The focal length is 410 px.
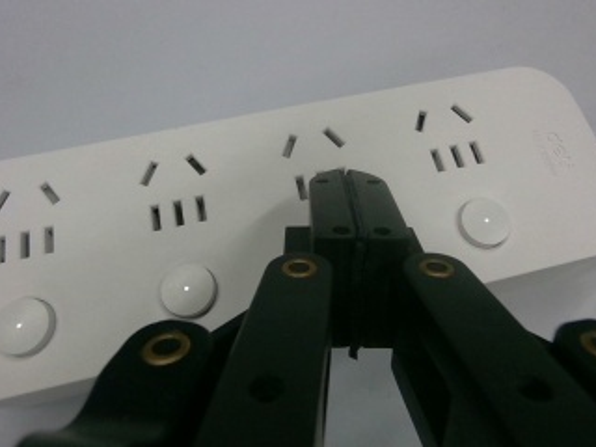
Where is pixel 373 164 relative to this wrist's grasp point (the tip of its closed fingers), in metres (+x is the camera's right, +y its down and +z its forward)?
(0.008, -0.020, 0.010)

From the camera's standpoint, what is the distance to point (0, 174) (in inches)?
4.81

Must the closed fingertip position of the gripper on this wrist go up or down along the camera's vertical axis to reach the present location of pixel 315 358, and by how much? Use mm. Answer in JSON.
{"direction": "down", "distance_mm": 17}

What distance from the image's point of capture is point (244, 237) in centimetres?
11.4

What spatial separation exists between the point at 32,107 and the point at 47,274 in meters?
0.09

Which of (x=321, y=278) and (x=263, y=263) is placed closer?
(x=321, y=278)

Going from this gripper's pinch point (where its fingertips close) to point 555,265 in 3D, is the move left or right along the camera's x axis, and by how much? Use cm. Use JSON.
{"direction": "right", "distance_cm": 5.8}

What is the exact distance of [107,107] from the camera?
0.553 feet

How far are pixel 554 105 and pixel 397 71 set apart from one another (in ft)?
0.22

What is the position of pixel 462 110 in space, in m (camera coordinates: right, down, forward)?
(0.053, -0.036, 0.128)

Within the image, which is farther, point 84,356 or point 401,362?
point 84,356

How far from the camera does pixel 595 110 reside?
6.41 inches

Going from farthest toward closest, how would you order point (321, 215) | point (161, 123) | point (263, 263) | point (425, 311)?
point (161, 123) → point (263, 263) → point (321, 215) → point (425, 311)

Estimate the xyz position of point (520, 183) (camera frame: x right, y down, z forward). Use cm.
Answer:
(6.7, -1.2, 11.9)

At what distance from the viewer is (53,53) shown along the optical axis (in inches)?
7.05

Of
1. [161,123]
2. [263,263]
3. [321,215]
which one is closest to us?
[321,215]

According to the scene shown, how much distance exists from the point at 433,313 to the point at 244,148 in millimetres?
80

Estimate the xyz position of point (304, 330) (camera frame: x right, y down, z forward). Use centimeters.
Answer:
(0.1, 1.6, 6.1)

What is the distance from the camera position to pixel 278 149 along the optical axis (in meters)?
0.12

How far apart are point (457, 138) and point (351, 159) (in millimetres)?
34

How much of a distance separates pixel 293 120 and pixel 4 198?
0.09 meters

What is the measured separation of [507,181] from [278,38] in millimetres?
117

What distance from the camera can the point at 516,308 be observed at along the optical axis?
0.14 m

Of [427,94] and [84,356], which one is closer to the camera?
[84,356]

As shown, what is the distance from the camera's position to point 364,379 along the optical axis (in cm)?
13.0

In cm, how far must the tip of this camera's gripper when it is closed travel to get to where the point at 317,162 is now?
2.5

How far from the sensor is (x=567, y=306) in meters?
0.14
